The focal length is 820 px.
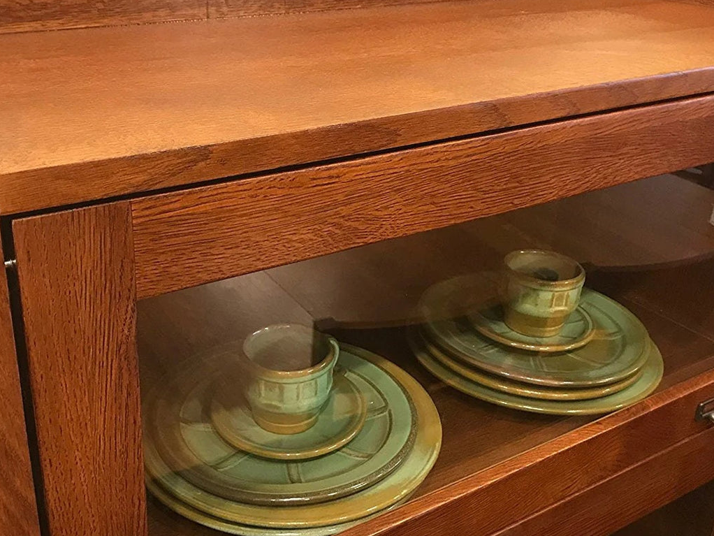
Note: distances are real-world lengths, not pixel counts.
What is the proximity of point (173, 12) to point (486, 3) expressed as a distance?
297 mm

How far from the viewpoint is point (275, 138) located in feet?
1.21

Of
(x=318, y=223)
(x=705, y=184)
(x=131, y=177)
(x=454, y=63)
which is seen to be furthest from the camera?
(x=705, y=184)

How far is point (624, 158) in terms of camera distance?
52cm

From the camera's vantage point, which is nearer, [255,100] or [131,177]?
[131,177]

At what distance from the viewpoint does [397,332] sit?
2.13ft

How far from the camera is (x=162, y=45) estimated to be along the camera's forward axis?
54cm

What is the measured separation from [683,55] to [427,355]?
284 mm

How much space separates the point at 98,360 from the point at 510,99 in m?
0.25

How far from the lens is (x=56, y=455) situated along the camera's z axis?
37cm

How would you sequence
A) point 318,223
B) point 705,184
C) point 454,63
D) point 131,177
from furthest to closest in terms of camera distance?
point 705,184
point 454,63
point 318,223
point 131,177

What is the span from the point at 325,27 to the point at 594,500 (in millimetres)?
421

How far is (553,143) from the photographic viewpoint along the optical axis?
0.48 meters

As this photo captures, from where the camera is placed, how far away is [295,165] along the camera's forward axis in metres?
0.38

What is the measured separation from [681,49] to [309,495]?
39 centimetres

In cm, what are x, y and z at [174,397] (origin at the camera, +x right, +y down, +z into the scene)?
(-11, 8, 49)

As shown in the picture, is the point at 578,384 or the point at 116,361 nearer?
the point at 116,361

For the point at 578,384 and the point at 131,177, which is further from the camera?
the point at 578,384

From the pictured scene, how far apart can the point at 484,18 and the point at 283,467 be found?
1.29ft

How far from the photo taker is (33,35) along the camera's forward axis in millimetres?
562

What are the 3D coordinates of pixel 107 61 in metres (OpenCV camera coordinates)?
(-0.15, -0.13, 0.49)

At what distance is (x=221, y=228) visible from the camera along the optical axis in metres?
0.37

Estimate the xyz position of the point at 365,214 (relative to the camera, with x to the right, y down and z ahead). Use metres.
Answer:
(0.00, -0.03, 0.42)
